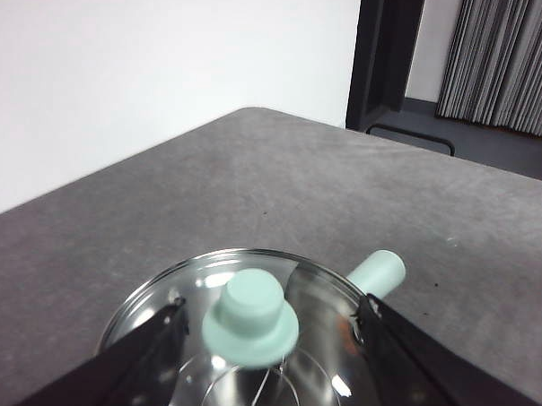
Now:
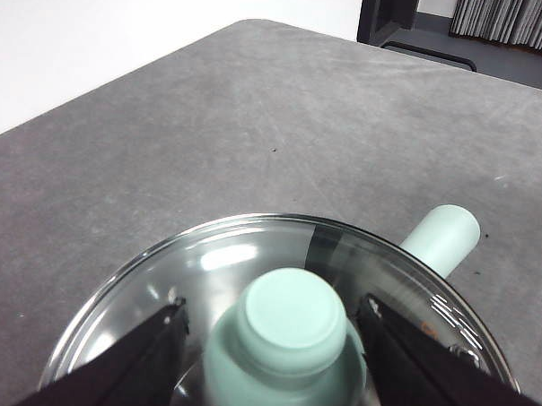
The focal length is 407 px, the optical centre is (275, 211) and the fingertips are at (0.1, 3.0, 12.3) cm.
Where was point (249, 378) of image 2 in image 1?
[231, 333]
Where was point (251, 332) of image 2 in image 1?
[230, 300]
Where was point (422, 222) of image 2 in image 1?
[362, 263]
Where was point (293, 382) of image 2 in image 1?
[256, 330]
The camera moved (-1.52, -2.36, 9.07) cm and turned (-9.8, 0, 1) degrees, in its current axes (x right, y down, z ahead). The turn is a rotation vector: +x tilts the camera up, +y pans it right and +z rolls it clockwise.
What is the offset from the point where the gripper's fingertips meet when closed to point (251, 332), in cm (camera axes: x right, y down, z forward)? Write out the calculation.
Same point in image 1: (230, 300)
Lens distortion: small
With the camera's turn undone = (230, 300) rotated by (9.8, 0, -1) degrees = (232, 230)
Parallax in y = 230 - 332 = -102 px
Pixels from centre = 230 - 211 = 19 px
Depth = (focal length * move down - pixels from centre * move ahead) / parallax = (407 * (-2.36) - 19 * 9.07) / (-102) = (-960.52 - 172.33) / (-102) = -1132.85 / (-102) = 11.1 cm
Right of the camera = (x - centre x) * depth / focal length = (251 - 275) * 11.1 / 407 = -0.7 cm
Down from the camera = (y - centre y) * depth / focal length = (332 - 211) * 11.1 / 407 = 3.3 cm
Offset = (right, down, depth) - fingertips = (-0.7, 3.3, 11.1) - (0.1, 3.0, 12.3) = (-0.8, 0.3, -1.2) cm
Between the fingers? yes
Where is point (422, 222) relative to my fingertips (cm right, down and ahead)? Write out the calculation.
Same point in image 1: (362, 263)
Lens distortion: small
With the camera's turn undone = (362, 263) rotated by (9.8, 0, -1) degrees = (362, 192)
Parallax in x = 362 - 422 = -60 px
Pixels from centre = 362 - 275 = 87 px
Depth = (focal length * move right - pixels from centre * move ahead) / parallax = (407 * (-1.52) - 87 * 9.07) / (-60) = (-618.64 - 789.09) / (-60) = -1407.73 / (-60) = 23.5 cm
Right of the camera = (x - centre x) * depth / focal length = (422 - 275) * 23.5 / 407 = 8.5 cm
Down from the camera = (y - centre y) * depth / focal length = (222 - 211) * 23.5 / 407 = 0.6 cm
Offset = (right, down, depth) - fingertips = (8.5, 0.6, 23.5) - (0.1, 3.0, 12.3) = (8.4, -2.4, 11.2) cm
Between the fingers? no
